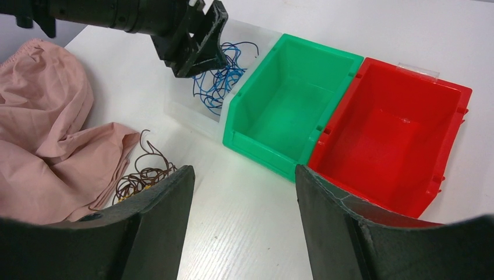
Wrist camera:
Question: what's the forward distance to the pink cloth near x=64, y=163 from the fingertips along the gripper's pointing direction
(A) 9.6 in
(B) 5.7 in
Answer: (B) 5.7 in

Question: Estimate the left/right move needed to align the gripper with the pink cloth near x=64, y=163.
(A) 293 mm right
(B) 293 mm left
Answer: (B) 293 mm left

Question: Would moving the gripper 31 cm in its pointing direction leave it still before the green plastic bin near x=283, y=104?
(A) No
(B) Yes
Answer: (A) No

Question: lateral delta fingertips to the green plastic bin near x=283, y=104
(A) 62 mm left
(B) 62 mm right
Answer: (B) 62 mm right

